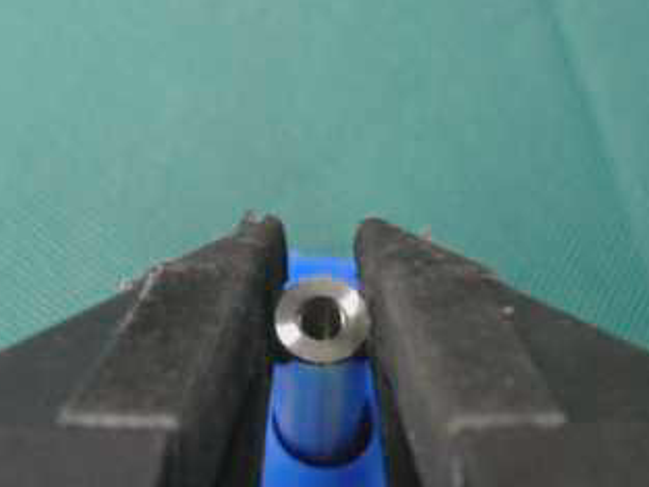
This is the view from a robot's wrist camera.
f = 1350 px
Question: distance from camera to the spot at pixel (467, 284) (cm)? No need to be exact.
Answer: 12 centimeters.

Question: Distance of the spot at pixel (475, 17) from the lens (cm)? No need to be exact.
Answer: 27 centimeters.

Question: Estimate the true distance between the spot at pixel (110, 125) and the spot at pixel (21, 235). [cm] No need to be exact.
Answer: 3 centimeters.

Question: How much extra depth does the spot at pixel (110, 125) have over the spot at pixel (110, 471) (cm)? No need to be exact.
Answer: 17 centimeters.

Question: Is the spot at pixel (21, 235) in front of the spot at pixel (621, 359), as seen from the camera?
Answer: No.

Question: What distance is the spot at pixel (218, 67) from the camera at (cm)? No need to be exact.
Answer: 26 centimeters.

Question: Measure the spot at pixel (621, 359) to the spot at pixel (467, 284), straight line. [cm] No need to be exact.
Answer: 2 centimeters.

